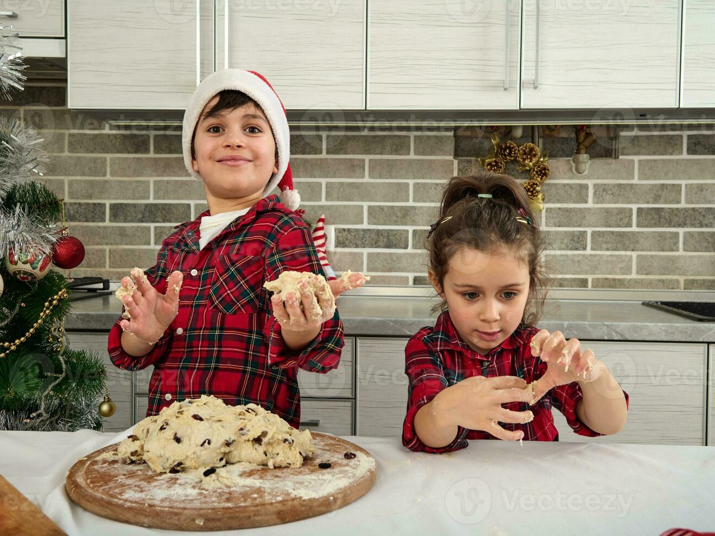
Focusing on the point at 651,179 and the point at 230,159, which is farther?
the point at 651,179

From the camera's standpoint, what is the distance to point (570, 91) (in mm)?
1883

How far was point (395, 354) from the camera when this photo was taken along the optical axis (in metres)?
1.72

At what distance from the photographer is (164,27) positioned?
1935 millimetres

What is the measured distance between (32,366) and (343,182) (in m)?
1.18

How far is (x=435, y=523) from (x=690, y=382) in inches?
49.9

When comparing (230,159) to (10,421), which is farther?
(10,421)

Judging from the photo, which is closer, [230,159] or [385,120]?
[230,159]

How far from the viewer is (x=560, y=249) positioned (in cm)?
220

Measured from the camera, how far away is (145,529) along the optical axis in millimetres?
634

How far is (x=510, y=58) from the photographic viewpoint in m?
1.89

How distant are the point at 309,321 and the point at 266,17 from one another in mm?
1401

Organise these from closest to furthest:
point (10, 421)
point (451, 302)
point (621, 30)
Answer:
1. point (451, 302)
2. point (10, 421)
3. point (621, 30)

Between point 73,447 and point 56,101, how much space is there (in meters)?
1.76

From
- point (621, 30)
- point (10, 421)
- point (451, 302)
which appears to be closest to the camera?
point (451, 302)

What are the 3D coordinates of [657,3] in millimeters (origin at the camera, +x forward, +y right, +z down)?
(1849, 861, -760)

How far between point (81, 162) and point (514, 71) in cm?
150

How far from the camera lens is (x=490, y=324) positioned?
99 cm

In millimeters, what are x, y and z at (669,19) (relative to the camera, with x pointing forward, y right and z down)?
(1847, 893, -712)

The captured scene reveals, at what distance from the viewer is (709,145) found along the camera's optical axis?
7.00ft

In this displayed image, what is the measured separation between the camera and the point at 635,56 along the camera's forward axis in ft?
6.11

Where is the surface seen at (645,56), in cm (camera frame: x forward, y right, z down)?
(186, 83, -61)

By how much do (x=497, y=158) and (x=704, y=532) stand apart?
5.52ft
